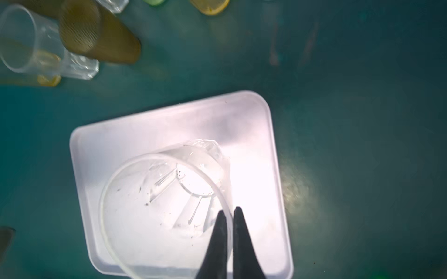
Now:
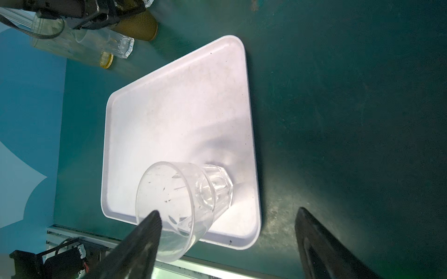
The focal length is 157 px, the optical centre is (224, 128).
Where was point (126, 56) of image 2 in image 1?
[88, 77]
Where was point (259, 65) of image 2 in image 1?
[281, 125]
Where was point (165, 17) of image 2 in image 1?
[149, 37]
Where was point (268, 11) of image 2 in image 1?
[289, 71]
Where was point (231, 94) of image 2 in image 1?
[253, 150]
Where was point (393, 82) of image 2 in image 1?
[390, 157]
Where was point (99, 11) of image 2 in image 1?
moved
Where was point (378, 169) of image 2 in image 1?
[376, 218]
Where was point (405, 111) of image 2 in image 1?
[396, 180]
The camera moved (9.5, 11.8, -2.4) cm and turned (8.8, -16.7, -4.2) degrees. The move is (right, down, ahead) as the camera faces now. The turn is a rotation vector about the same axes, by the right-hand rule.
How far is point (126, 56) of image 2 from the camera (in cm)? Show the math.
In image 1: (88, 77)
Lens distortion: small, but non-square pixels can throw off triangulation
Depth ≈ 40.1 cm
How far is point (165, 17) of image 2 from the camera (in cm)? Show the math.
In image 1: (149, 37)
Lens distortion: small, but non-square pixels can throw off triangulation
Depth ≈ 34.0 cm
